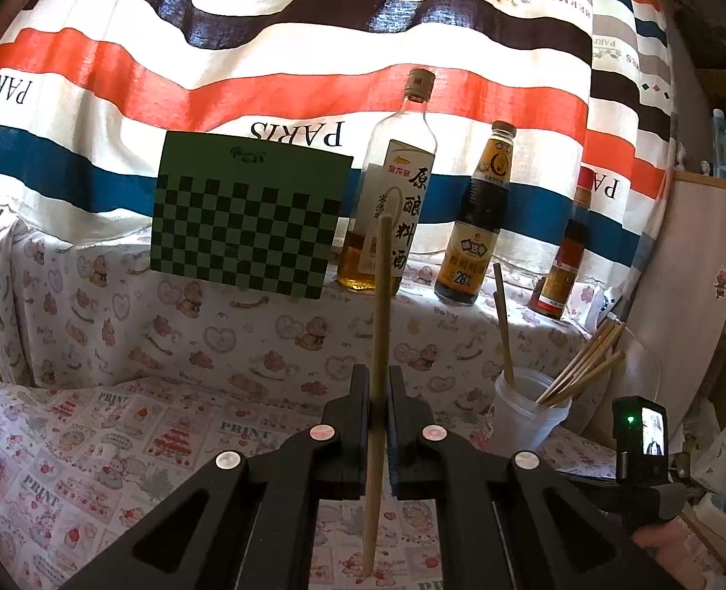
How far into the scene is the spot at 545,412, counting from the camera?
25.2 cm.
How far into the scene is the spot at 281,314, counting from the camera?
29.5 cm.
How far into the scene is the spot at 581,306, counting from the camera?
45.0 cm.
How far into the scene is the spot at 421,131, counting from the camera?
28.1 cm.
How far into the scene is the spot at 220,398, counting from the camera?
31.2 cm.
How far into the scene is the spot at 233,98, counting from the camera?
26.8 cm.
